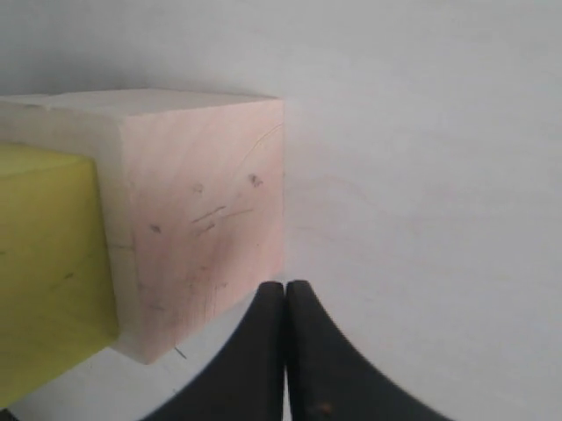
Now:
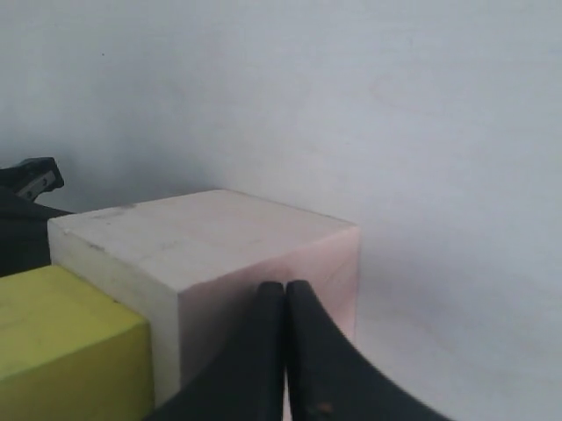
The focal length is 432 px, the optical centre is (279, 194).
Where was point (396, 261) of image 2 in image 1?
[318, 128]
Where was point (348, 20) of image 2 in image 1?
out of view
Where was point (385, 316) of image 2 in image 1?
[308, 180]
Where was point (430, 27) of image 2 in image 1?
out of view
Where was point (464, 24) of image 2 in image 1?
out of view
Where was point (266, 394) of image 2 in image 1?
on the gripper
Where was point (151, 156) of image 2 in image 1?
[73, 51]
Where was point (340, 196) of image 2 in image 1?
[268, 72]
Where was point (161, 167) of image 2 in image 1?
[85, 62]
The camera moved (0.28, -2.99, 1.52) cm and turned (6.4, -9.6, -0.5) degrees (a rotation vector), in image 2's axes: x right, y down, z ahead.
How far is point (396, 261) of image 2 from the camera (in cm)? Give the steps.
Match in image 1: (318, 128)
Lens distortion: small
Without the rotation = (318, 128) rotated by (-6.4, 9.6, 0.5) degrees = (392, 176)
Shift in y = 176 - 261 = -85 px
Pixels from centre = 176 - 194 = -18 px
Depth = (focal length * move down - pixels from centre * move ahead) / shift = (432 * (-2.99) - (-18) * 1.52) / (-85) = (-1291.68 - (-27.36)) / (-85) = -1264.32 / (-85) = 14.9 cm
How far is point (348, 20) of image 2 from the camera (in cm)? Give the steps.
Match in image 1: out of view, so can't triangulate
Depth by eye: about 14.8 cm
